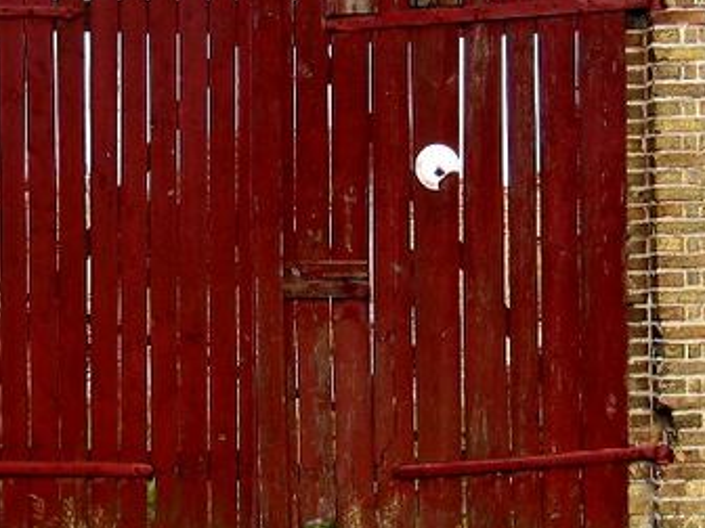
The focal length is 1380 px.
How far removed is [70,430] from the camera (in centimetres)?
621

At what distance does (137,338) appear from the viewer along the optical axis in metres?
6.21

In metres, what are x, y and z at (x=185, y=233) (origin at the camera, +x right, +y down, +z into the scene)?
(-0.76, -0.14, 6.22)

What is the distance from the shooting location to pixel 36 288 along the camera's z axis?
6.19 metres

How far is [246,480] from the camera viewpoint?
6.24 metres

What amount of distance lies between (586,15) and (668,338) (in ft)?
4.95

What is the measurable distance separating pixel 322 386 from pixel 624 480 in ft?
4.76

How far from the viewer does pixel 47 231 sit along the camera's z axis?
20.3 ft

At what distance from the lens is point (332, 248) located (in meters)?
6.25

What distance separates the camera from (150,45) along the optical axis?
6.21 metres

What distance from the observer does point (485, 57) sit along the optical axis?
20.6 ft

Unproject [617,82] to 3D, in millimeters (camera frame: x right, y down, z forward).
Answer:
(1206, -827, 6327)

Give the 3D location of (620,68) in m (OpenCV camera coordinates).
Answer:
(1.22, -0.89, 6.33)

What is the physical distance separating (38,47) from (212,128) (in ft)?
2.87

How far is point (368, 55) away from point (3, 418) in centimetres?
234

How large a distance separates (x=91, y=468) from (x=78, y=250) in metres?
0.99

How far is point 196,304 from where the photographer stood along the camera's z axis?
6.22m

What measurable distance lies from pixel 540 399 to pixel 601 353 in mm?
348
